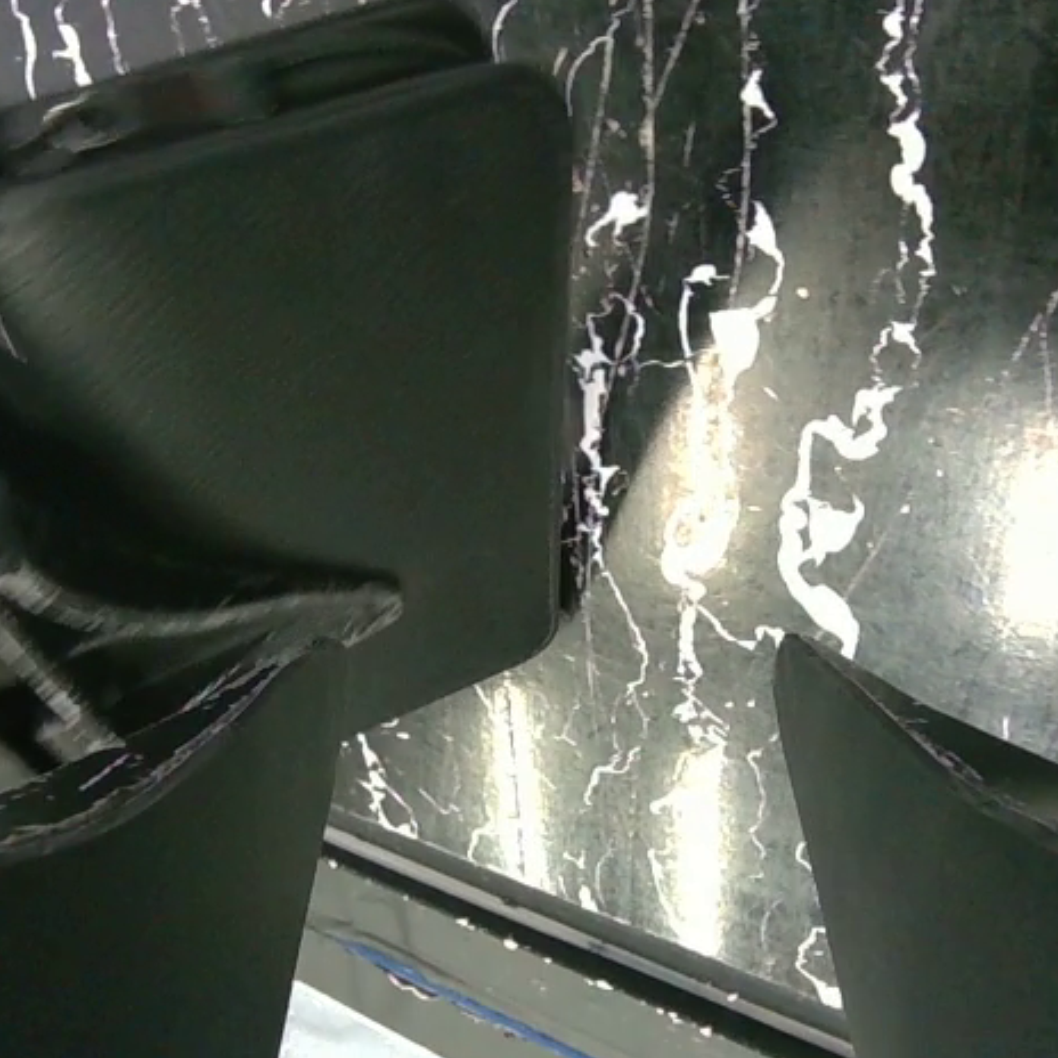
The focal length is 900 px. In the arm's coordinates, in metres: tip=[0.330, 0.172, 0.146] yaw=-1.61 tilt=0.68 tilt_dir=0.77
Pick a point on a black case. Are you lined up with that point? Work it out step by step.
Black case: at (267, 263)
Spot straight below the gripper: (796, 438)
Error right in the picture: about -0.060 m
Error up in the picture: about 0.060 m
Picture right, in the arm's axes = (cos(yaw), sin(yaw)) = (cos(-1.61), sin(-1.61)) = (-0.039, -0.999)
Picture up, in the arm's axes = (-sin(yaw), cos(yaw)) = (0.999, -0.039)
Move = error right * picture right + error up * picture up = -0.060 * (-0.039, -0.999) + 0.060 * (0.999, -0.039) = (0.062, 0.058) m
New position = tip + move = (0.330, 0.172) + (0.062, 0.058) = (0.392, 0.230) m
Distance to move = sqrt(0.062^2 + 0.058^2) = 0.085 m
Lined up (within 0.02 m)? 0.085 >= 0.02, so no
